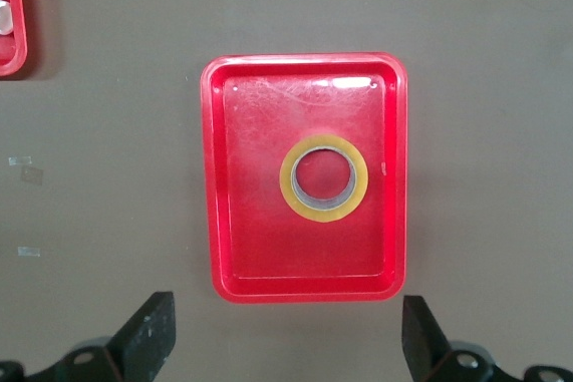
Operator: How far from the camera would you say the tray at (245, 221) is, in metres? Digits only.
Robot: 0.551
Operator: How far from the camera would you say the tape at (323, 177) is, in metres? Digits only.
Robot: 0.543
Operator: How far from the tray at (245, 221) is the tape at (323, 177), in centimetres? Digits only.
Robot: 12.7
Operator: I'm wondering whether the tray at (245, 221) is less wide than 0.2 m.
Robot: no
